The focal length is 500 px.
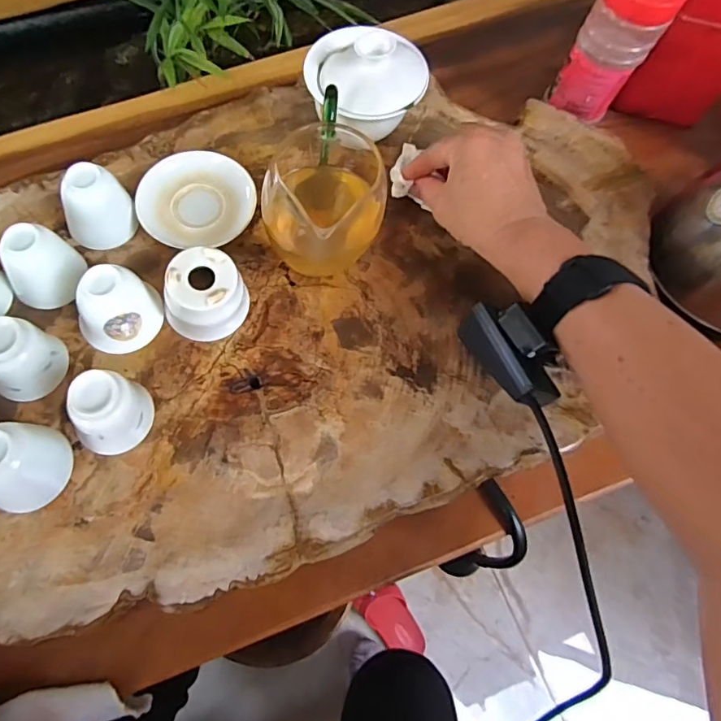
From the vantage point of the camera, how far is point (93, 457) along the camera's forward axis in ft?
1.002

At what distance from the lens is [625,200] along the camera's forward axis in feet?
1.467

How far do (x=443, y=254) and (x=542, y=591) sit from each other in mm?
896

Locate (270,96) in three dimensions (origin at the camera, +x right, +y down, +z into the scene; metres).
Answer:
(-0.084, -0.237, 0.431)

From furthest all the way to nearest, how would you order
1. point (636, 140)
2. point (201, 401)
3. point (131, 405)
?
1. point (636, 140)
2. point (201, 401)
3. point (131, 405)

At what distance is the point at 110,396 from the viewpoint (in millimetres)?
276

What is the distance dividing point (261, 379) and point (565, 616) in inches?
37.19

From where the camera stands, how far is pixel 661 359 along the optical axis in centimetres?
27.0

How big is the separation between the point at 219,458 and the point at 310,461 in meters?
0.060

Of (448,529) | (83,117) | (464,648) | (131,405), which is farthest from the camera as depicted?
(464,648)

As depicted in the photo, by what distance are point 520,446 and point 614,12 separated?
1.193ft

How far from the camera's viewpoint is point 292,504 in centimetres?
31.4

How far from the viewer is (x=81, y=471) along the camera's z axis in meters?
0.302

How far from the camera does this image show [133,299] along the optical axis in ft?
1.033

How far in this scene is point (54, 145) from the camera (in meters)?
0.441

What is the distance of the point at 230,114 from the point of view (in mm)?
416

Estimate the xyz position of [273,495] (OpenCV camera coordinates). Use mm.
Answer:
(-58, 86, 316)

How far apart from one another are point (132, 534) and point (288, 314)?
0.598 ft

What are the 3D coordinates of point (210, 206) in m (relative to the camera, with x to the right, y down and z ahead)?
(-0.121, -0.122, 0.377)

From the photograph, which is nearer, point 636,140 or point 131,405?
point 131,405

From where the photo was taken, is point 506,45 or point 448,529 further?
point 506,45

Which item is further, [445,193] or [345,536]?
[445,193]

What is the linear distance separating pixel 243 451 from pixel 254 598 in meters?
0.102
